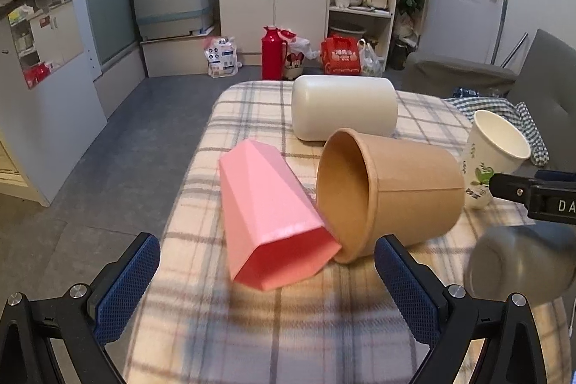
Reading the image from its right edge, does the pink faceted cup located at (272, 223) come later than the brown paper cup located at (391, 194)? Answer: yes
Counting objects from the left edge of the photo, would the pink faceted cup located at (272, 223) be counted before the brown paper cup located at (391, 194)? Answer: yes
